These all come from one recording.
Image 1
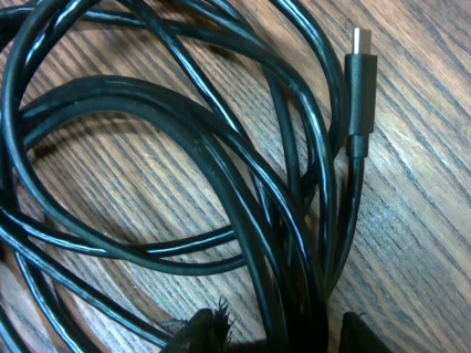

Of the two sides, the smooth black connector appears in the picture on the right.
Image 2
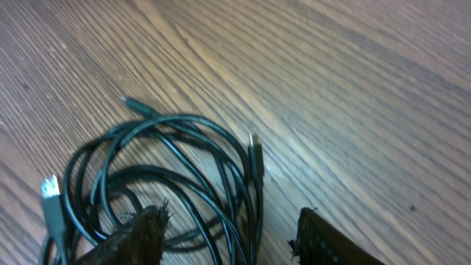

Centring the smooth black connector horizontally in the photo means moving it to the right.
